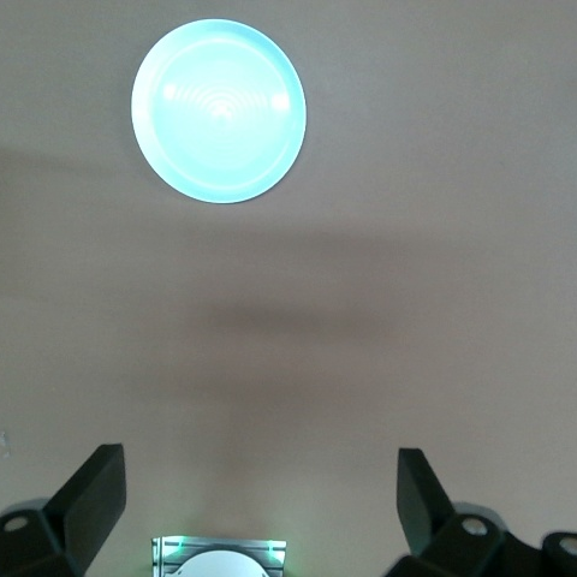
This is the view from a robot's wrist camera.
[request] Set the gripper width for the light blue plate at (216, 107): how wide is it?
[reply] Somewhere near 19.0 centimetres.
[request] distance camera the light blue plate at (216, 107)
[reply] That's 51.0 centimetres.
